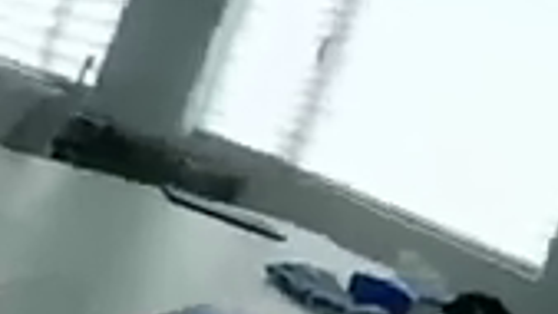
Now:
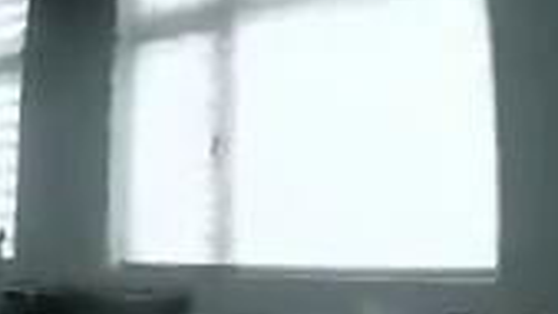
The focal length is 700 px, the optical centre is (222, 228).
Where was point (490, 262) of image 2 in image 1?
[536, 260]
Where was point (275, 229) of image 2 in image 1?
[351, 152]
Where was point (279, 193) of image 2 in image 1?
[367, 118]
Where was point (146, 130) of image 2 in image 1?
[262, 11]
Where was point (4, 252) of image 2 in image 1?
[87, 79]
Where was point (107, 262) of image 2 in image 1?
[181, 122]
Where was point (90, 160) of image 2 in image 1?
[198, 21]
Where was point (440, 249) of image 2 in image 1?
[494, 229]
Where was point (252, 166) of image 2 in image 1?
[350, 82]
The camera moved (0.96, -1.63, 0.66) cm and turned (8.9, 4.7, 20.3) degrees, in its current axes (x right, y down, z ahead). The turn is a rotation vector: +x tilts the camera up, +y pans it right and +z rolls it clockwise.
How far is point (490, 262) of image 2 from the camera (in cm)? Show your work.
Match in image 1: (536, 260)
Lens distortion: too large to triangulate
Depth by eye ≈ 244.5 cm
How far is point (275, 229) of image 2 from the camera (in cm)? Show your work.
Match in image 1: (351, 152)
Lens distortion: small
With the camera's turn undone = (351, 152) rotated by (-8.9, -4.7, -20.3) degrees = (278, 230)
Parallax in x = 278 - 275 = 3 px, too small to triangulate
Depth by eye ≈ 294.7 cm
